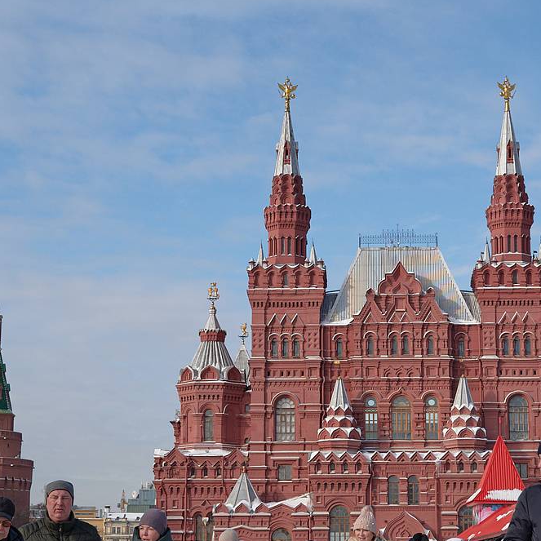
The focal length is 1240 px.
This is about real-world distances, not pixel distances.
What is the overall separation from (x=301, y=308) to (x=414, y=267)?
7.91 metres

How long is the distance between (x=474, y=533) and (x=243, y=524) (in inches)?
1182

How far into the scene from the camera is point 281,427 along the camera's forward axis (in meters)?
66.3

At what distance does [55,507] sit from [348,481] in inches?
2186

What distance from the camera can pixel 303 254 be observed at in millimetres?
69118

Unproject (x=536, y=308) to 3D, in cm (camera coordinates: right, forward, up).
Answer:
(1435, 6674, -208)

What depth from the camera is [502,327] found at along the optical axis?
66.8 metres

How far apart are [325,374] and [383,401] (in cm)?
347

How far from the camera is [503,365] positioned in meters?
66.3

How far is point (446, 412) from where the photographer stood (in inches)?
2562

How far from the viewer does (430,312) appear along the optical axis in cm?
6705

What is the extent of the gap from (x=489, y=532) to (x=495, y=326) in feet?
118

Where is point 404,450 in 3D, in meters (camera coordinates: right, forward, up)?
(7.01, 64.42, -9.41)

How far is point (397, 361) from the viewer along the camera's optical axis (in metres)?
66.5

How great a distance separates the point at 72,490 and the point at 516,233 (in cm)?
6179

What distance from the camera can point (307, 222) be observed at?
229 ft

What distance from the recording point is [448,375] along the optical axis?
216 feet

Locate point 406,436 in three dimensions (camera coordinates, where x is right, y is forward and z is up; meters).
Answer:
(7.26, 65.57, -8.87)
